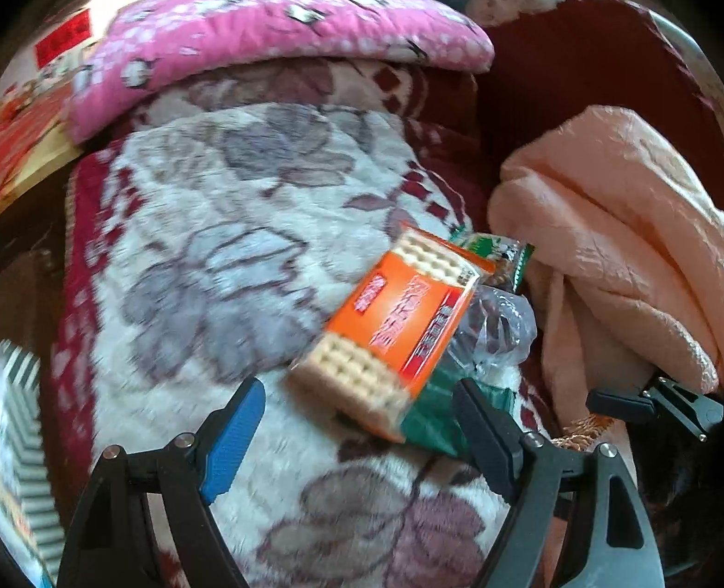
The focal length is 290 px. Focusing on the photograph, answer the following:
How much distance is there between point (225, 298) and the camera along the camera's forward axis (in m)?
0.158

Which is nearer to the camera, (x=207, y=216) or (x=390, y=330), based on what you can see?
(x=390, y=330)

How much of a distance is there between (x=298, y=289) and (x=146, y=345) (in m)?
0.101

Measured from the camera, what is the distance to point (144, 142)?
18.8 cm

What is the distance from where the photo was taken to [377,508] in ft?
0.404

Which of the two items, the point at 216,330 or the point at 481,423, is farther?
the point at 216,330

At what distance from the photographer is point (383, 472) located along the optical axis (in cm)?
13.4

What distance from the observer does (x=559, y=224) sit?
18.9 centimetres

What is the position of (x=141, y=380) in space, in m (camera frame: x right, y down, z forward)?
(-0.125, 0.048, 0.120)

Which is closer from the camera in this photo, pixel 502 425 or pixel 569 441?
pixel 502 425

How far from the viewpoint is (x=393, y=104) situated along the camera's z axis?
294 millimetres

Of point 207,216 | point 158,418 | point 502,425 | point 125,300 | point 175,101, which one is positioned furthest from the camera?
point 175,101

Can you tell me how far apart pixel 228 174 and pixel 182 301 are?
125 millimetres

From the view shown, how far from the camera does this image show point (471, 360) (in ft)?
0.524

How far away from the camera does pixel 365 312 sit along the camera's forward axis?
0.477 ft

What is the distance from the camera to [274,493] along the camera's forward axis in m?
0.116

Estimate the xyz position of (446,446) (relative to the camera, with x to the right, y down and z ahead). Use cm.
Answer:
(4.4, 7.9, 12.8)

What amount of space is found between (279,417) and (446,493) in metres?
0.110

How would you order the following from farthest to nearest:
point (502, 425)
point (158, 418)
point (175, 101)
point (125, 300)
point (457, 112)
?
point (457, 112) > point (175, 101) > point (125, 300) > point (158, 418) > point (502, 425)

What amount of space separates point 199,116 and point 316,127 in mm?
124

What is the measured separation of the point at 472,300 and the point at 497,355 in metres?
0.038

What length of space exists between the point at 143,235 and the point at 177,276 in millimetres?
59

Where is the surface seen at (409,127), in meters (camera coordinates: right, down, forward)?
(0.055, -0.195, 0.289)
